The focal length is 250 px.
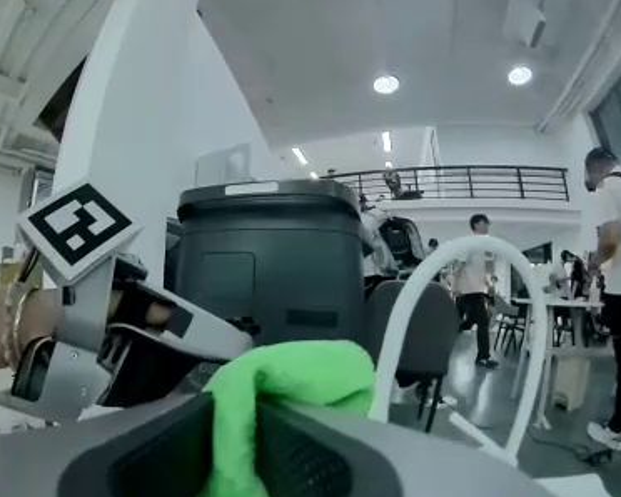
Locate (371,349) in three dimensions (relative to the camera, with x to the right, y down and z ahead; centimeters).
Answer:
(28.8, 44.5, 110.9)

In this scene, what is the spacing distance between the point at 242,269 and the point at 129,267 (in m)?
0.479

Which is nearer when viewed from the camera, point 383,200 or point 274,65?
point 274,65

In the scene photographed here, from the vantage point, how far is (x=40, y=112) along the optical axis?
4.444ft

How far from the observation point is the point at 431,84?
4586 mm

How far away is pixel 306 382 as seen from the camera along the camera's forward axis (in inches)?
3.88

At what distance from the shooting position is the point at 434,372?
1052 millimetres

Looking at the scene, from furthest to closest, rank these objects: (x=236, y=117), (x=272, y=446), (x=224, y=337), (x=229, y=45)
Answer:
(x=229, y=45) → (x=236, y=117) → (x=224, y=337) → (x=272, y=446)

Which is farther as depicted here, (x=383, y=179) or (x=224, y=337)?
(x=383, y=179)

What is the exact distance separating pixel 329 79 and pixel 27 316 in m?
5.703

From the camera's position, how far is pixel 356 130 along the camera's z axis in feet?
19.381

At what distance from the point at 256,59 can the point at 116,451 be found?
547.1cm

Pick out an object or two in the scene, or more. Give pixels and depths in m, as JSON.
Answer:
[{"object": "green cloth", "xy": [244, 469], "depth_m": 0.081}]

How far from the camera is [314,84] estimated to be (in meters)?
4.762

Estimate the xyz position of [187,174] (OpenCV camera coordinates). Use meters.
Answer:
(-0.992, -0.648, 1.910)

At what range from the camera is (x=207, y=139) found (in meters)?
2.187

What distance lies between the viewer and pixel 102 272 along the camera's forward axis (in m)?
0.112

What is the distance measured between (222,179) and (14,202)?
2693 mm
